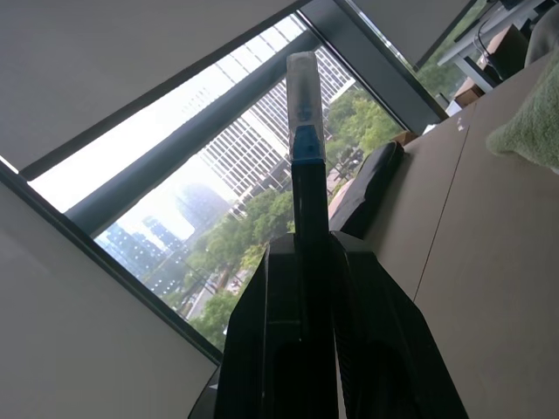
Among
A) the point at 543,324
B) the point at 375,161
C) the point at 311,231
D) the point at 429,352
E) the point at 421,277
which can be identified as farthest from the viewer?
the point at 375,161

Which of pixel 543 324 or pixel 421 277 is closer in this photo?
pixel 543 324

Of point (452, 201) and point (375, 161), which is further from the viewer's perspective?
point (375, 161)

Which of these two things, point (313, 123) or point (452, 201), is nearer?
point (313, 123)

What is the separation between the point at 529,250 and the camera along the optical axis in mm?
237

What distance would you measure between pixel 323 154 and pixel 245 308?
4.5cm

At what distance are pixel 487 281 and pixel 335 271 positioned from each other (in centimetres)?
21.7

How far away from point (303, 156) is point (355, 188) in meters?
0.595

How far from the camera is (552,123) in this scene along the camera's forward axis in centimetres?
26.6

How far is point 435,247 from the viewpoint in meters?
0.341

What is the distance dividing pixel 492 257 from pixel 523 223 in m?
0.036

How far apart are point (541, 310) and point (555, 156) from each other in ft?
0.469

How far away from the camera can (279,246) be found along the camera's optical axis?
0.085 m

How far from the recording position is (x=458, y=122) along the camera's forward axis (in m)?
0.558

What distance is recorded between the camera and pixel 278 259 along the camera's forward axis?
3.05 inches

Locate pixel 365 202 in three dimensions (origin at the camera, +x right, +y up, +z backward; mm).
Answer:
(143, 13, -572)

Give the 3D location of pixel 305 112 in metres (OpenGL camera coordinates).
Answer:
(0.008, 0.029, -0.102)

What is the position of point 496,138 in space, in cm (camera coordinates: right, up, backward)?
(23.0, 7.7, -36.1)

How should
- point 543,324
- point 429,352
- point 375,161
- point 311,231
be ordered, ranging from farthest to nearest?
1. point 375,161
2. point 543,324
3. point 311,231
4. point 429,352

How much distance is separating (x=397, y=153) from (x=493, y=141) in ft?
0.993

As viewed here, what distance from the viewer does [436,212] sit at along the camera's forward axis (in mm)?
394

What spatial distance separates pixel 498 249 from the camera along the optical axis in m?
0.263

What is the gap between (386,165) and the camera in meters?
0.635
